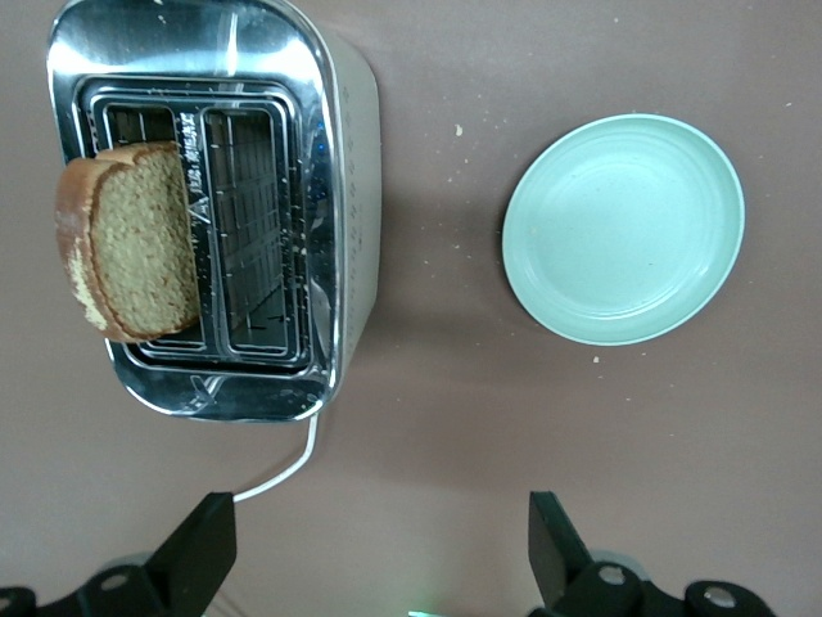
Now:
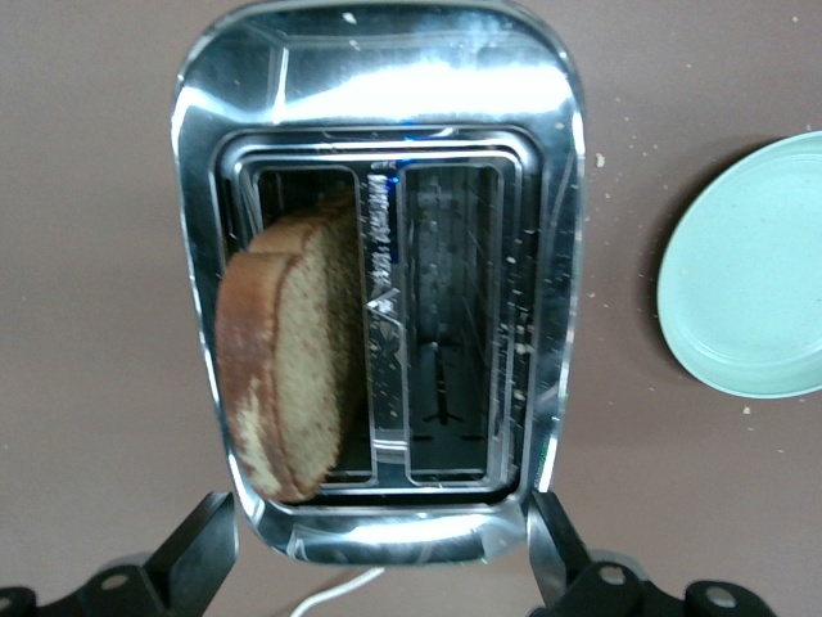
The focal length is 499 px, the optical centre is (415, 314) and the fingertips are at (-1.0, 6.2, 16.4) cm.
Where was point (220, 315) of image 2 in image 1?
[57, 194]
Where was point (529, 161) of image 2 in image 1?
[293, 108]
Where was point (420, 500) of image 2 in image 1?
[240, 367]
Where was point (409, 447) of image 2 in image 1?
[227, 324]
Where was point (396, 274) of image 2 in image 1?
[205, 186]
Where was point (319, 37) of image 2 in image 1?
[138, 12]
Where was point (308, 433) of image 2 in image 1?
[138, 294]
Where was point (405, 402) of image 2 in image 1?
[220, 286]
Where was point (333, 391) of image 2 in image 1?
[177, 277]
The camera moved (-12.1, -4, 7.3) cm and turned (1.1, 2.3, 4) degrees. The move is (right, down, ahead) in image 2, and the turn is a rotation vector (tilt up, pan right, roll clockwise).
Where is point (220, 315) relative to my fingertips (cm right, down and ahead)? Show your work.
Match in image 1: (57, 194)
Lens distortion: small
With the camera's turn undone = (57, 194) rotated by (-1.1, -2.3, -4) degrees = (20, 227)
Parallax in x = 20 - 220 = -200 px
Pixels from centre = 20 - 415 = -395 px
Depth = (focal length × move right - pixels from centre × move ahead) / parallax = (499 × (-12.1) - (-395) × 7.3) / (-200) = (-6037.9 - (-2883.5)) / (-200) = -3154.4 / (-200) = 15.8 cm
Right of the camera = (x - centre x) × depth / focal length = (220 - 415) × 15.8 / 499 = -6.2 cm
Down from the camera = (y - centre y) × depth / focal length = (315 - 314) × 15.8 / 499 = 0.0 cm
Offset = (right, down, depth) - fingertips = (-6.2, 0.0, 15.8) - (-1.0, 6.2, 16.4) = (-5.2, -6.2, -0.6) cm
Would the fingertips close on that exact spot? no
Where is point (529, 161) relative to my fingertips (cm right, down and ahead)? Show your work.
Match in image 1: (293, 108)
Lens distortion: small
With the camera's turn undone = (293, 108) rotated by (-1.1, -2.3, -4) degrees = (259, 127)
Parallax in x = 259 - 529 = -270 px
Pixels from centre = 259 - 415 = -156 px
Depth = (focal length × move right - pixels from centre × move ahead) / parallax = (499 × (-12.1) - (-156) × 7.3) / (-270) = (-6037.9 - (-1138.8)) / (-270) = -4899.1 / (-270) = 18.1 cm
Right of the camera = (x - centre x) × depth / focal length = (529 - 415) × 18.1 / 499 = 4.1 cm
Down from the camera = (y - centre y) × depth / focal length = (161 - 314) × 18.1 / 499 = -5.5 cm
Offset = (right, down, depth) - fingertips = (4.1, -5.5, 18.1) - (-1.0, 6.2, 16.4) = (5.1, -11.7, 1.7) cm
Would the fingertips close on that exact spot? no
